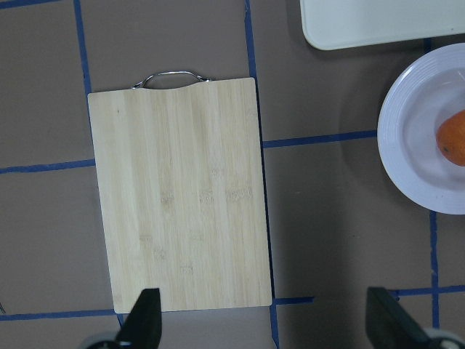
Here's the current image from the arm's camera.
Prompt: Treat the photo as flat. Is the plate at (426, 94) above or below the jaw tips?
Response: In the photo, the plate at (426, 94) is above the jaw tips.

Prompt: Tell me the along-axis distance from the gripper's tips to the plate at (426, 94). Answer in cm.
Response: About 31.1 centimeters.

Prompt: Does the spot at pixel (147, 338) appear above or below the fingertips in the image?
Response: In the image, the spot at pixel (147, 338) is below the fingertips.

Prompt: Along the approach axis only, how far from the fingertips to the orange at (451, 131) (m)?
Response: 0.274 meters more.

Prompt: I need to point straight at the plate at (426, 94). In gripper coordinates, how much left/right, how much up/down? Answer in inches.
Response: It's 9.6 inches right and 5.2 inches up in the gripper's frame.

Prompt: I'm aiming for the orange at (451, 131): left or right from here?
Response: Right, as far as I can tell.

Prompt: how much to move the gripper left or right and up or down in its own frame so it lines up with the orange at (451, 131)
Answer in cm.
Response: You'd move 25.8 centimeters right and 8.3 centimeters up.

